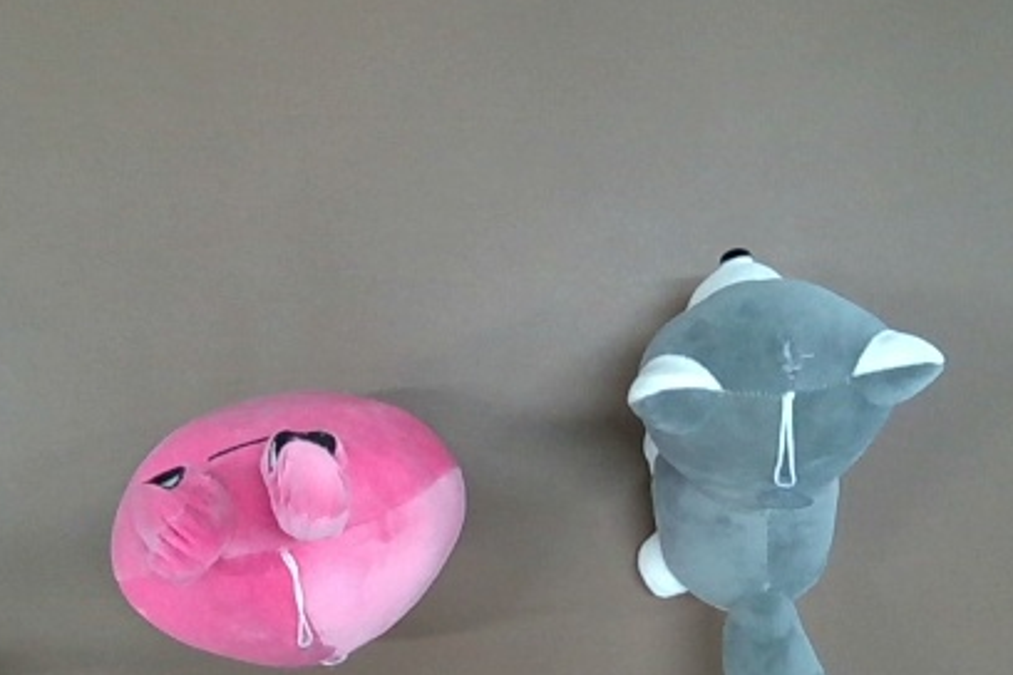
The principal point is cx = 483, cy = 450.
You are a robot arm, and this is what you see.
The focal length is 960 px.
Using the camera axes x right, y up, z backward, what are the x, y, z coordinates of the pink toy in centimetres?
(-8.3, -3.3, -41.8)

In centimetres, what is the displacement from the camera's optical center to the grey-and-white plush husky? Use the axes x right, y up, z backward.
(13.9, -1.6, -45.2)

